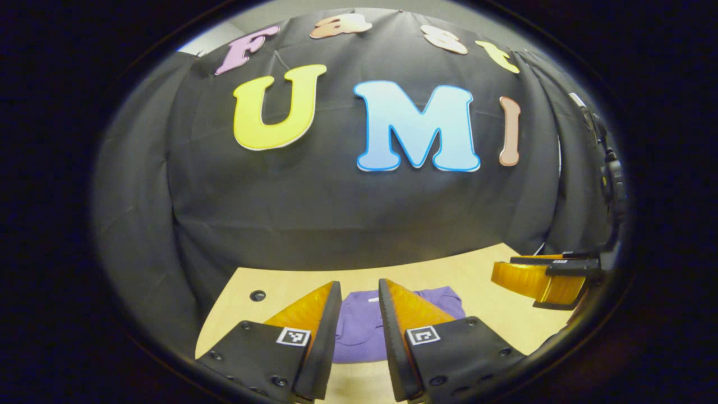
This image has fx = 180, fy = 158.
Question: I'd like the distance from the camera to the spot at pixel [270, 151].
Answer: 20 in or so.

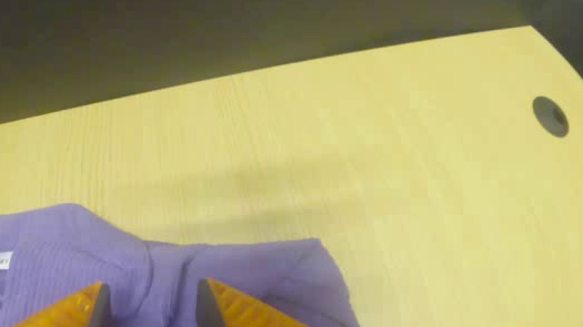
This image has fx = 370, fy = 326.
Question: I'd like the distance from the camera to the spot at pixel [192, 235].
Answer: 9 in or so.

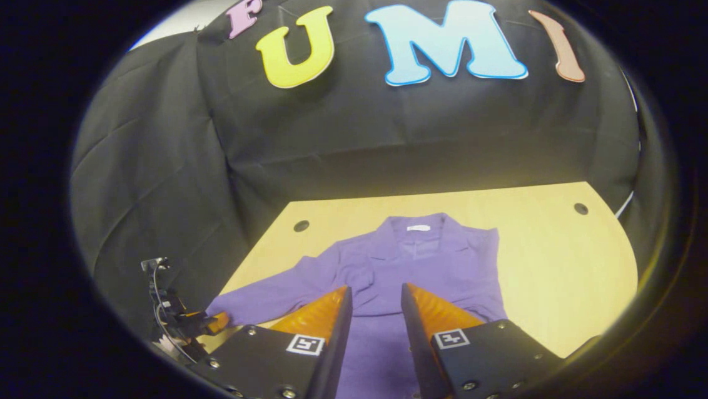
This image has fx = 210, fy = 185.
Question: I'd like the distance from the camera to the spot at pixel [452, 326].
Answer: 3 in or so.

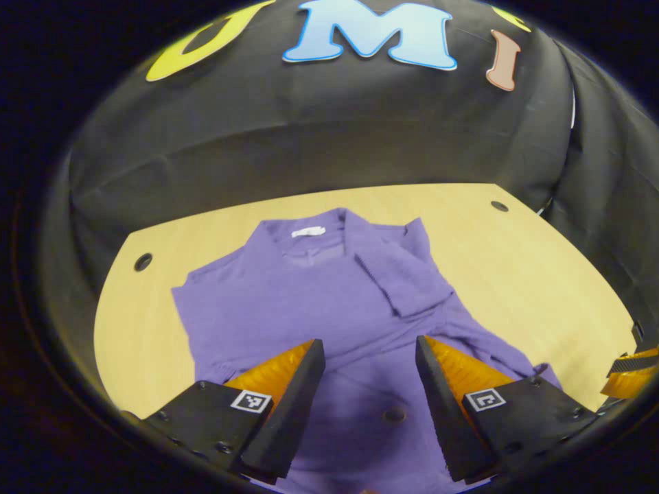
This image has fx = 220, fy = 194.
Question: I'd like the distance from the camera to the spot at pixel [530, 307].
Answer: 9 in or so.

